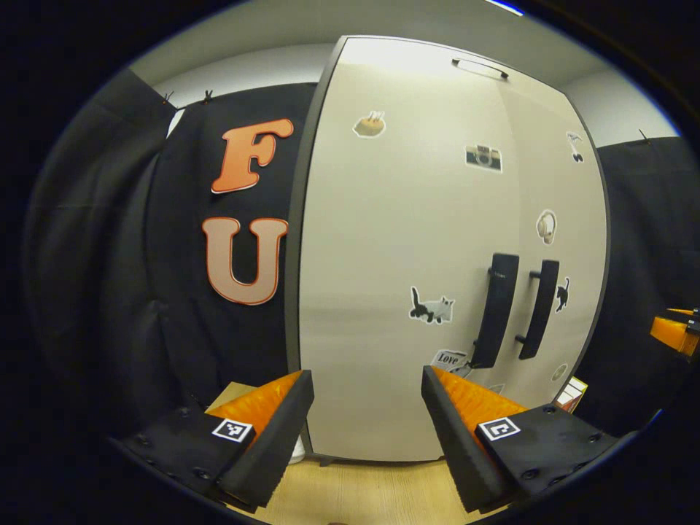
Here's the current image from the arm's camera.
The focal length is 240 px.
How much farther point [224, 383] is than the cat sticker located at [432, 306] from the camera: 524 millimetres.
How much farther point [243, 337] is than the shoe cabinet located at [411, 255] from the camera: 500 millimetres.
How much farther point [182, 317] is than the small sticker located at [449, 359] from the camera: 454 millimetres.
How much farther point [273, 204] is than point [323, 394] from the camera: 418 millimetres.
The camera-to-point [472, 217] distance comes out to 264 millimetres.
